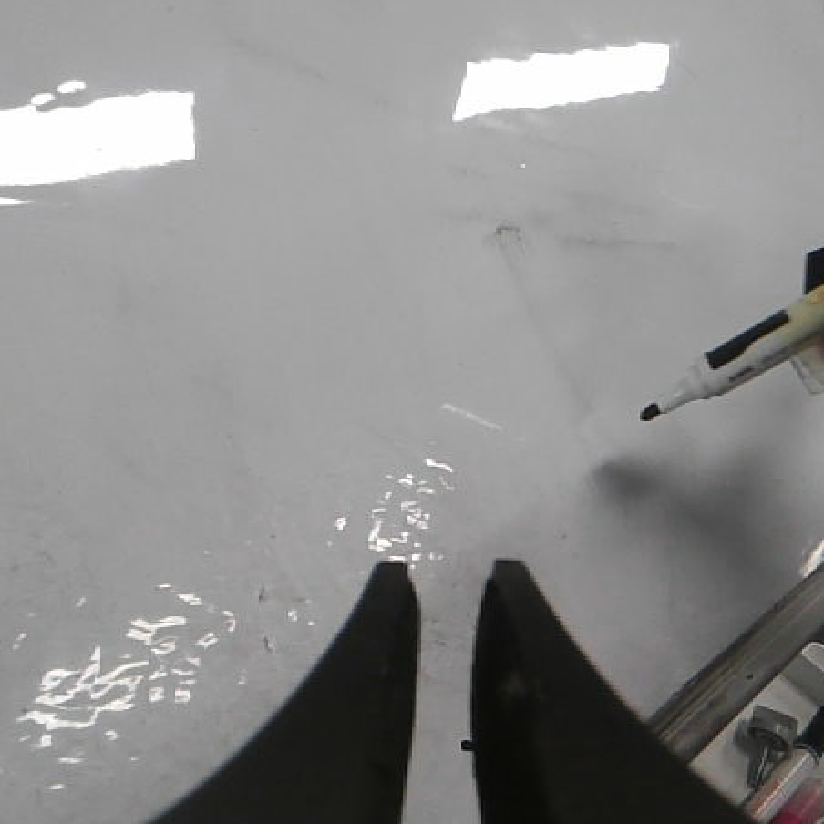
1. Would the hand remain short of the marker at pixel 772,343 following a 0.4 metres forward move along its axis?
No
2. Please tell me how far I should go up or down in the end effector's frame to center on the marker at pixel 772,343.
Down: 0.024 metres
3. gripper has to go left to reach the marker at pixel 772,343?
No
